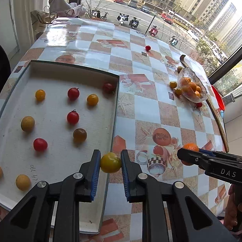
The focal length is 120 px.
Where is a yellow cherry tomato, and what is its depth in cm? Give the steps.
Pixel: (110, 163)
Edges: (102, 156), (118, 171)
Size in the image = √((118 - 102)² + (171 - 156)²) = 22 px
Physical size ≈ 2.2 cm
Depth = focal length · physical size / size in the image = 120 · 2.2 / 22 = 12.0 cm
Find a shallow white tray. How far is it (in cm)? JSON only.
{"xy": [12, 110], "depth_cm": 18.3}
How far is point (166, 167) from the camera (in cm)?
22.5
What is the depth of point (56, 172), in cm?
17.0
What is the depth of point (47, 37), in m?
0.29
